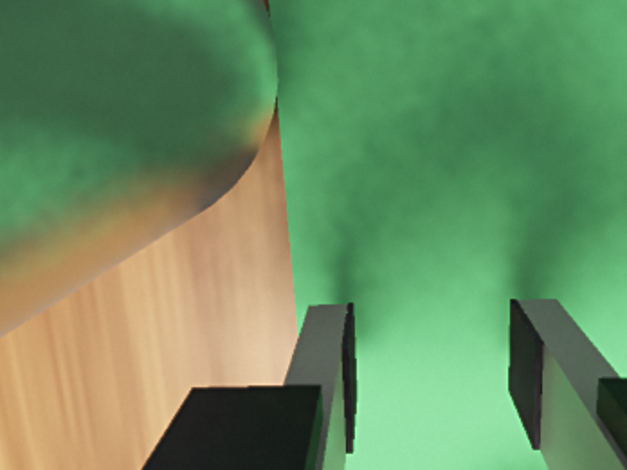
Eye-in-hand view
> How far is the point at <182, 278> from where the picture was taken?
13.4 cm
> I want the one farther from the camera, the point at <418, 60> or the point at <168, 317>.
The point at <168, 317>
> What depth does the camera see the point at <499, 92> at?
11.1 cm
> What depth does the camera see the point at <341, 101> at?
11.7 cm
> Tell me the distance from the viewpoint to the point at <406, 159>.
11.8 cm
> How far does the point at <445, 341> lie from the point of view of this shot?
12.8 cm
